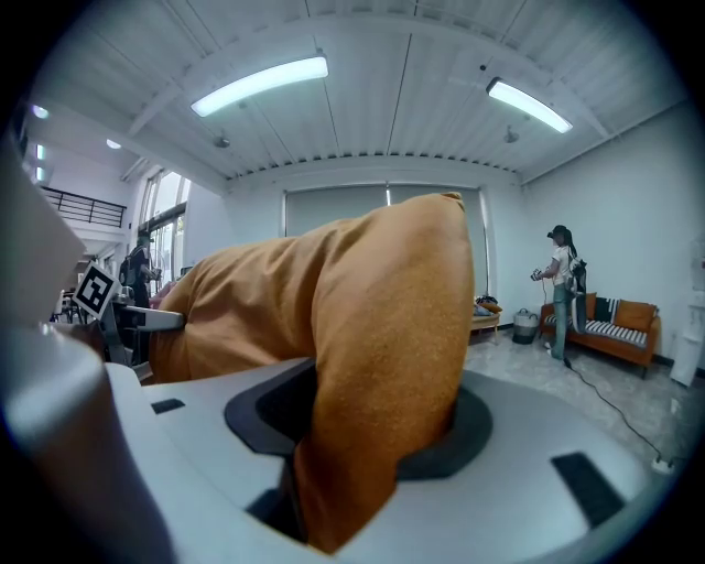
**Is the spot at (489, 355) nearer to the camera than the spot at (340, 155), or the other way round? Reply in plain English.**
The nearer to the camera, of the spot at (340, 155) and the spot at (489, 355), is the spot at (489, 355).

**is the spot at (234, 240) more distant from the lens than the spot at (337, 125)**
Yes

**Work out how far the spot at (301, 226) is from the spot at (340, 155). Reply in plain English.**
From the spot at (301, 226) to the spot at (340, 155) it is 4.3 ft.

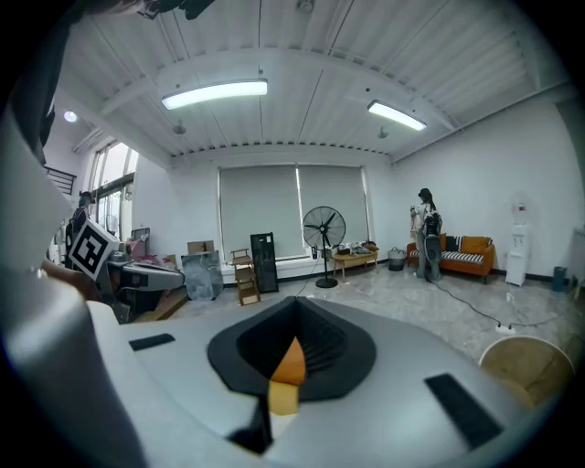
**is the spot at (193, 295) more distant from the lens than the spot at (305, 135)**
No

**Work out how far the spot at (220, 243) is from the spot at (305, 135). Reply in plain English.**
From the spot at (220, 243) to the spot at (305, 135) it is 9.3 ft.

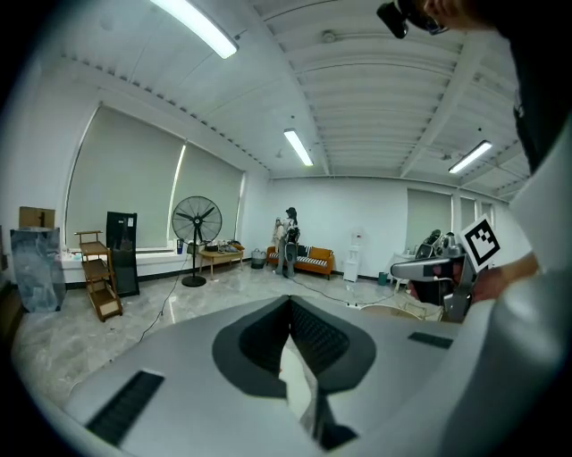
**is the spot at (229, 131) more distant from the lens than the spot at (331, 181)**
No

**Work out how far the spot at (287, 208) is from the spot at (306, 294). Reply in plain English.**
From the spot at (287, 208) to the spot at (306, 294) it is 8.6 ft.

